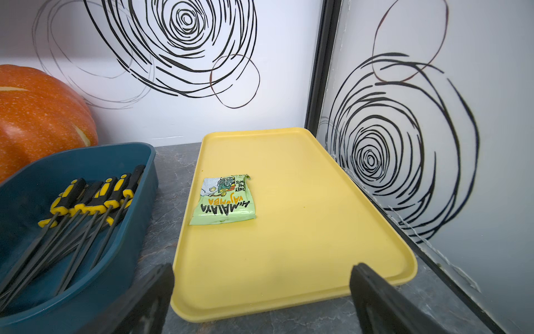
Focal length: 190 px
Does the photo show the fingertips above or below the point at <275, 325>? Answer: above
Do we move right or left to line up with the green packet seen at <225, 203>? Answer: left
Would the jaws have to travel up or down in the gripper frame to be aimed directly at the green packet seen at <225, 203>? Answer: down
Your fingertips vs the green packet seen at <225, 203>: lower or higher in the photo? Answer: lower
